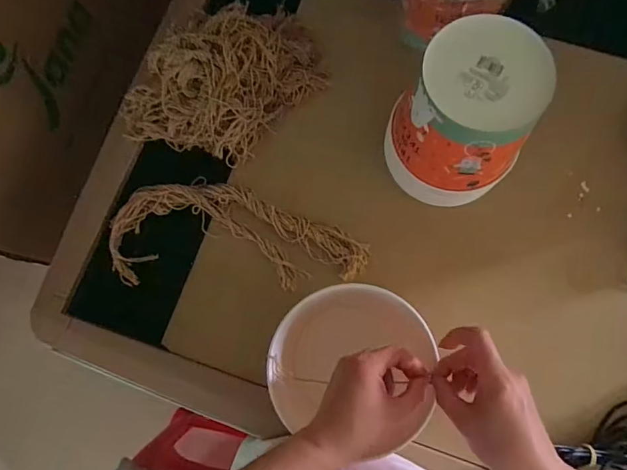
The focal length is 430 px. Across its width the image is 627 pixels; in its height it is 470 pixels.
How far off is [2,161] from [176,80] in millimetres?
342

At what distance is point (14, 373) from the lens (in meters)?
1.151

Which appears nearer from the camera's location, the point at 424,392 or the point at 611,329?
the point at 424,392

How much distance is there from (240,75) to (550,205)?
1.479 feet

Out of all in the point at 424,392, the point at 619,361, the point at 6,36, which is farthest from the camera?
the point at 6,36

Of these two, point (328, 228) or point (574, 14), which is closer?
point (328, 228)

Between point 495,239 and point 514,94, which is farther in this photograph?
point 495,239

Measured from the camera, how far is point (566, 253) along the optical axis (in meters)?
0.572

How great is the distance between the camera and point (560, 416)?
0.533m

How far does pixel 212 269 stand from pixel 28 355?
0.891 metres

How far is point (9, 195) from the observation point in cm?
71.7

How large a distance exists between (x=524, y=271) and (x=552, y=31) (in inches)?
15.33

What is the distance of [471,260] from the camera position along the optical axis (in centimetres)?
63.1

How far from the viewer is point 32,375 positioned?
3.860 feet

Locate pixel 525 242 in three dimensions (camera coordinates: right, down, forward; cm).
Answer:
(29.9, 1.1, 59.9)

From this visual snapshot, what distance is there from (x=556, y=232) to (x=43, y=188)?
82.6 centimetres

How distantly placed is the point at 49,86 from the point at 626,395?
92.8 centimetres

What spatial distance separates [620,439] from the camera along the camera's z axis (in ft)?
1.627

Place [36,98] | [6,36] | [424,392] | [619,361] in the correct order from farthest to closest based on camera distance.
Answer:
[36,98]
[6,36]
[619,361]
[424,392]

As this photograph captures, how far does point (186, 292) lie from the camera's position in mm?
579

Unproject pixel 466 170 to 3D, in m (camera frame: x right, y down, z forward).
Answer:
(0.170, -0.071, 0.473)

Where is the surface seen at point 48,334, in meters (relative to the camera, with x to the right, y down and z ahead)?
(-0.346, 0.130, 0.578)

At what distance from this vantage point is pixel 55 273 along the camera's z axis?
59.4 centimetres
